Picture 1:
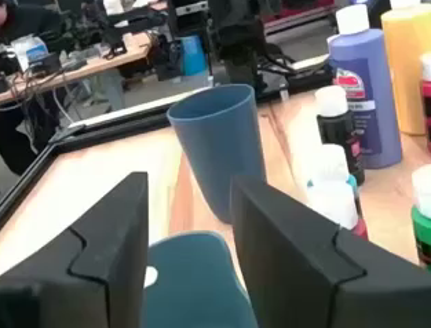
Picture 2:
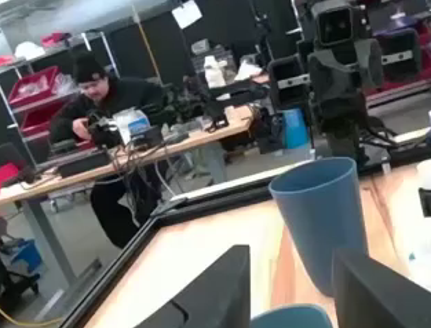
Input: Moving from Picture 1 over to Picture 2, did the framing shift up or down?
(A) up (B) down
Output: A
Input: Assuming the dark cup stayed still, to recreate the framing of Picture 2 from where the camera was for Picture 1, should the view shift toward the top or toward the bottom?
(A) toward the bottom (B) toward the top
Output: B
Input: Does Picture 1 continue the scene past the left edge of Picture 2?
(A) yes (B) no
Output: B
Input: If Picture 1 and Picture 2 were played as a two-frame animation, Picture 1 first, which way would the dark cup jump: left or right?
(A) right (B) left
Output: A
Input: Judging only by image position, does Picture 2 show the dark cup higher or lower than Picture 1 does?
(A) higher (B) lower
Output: B
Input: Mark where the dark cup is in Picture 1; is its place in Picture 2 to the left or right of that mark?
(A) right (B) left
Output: A
